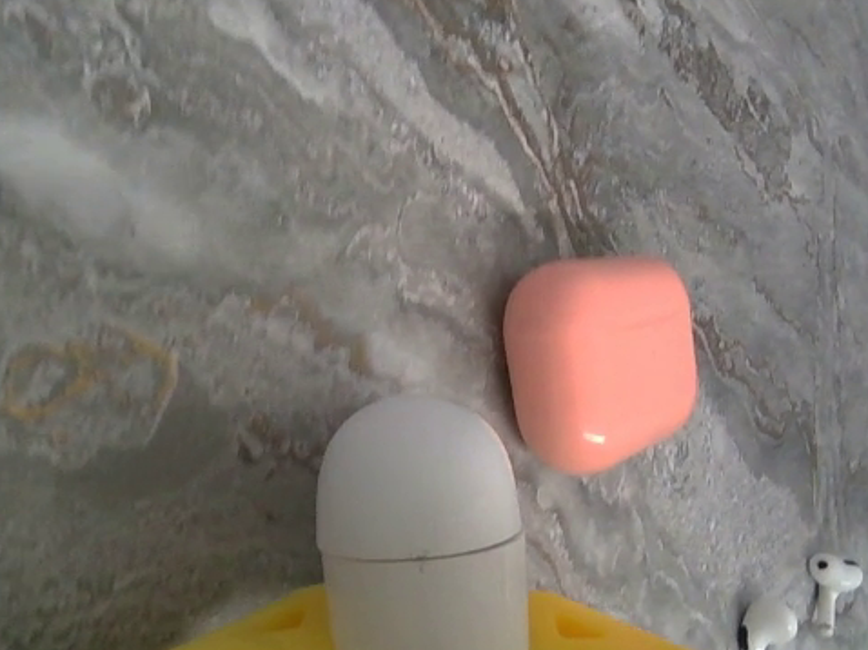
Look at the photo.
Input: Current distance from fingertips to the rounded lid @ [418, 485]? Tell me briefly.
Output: The distance separating the rounded lid @ [418, 485] from the fingertips is 0.031 meters.
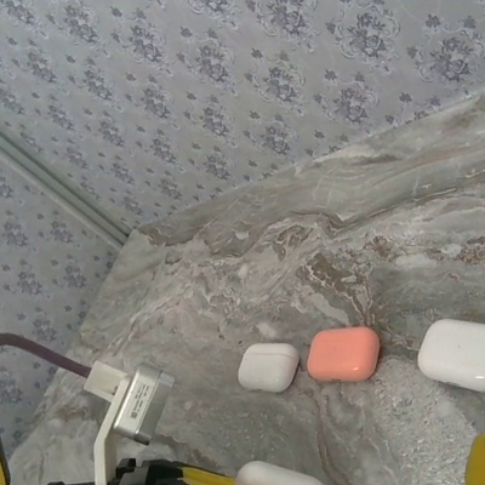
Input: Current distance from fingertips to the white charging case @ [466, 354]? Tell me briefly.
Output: The distance separating the white charging case @ [466, 354] from the fingertips is 0.258 meters.
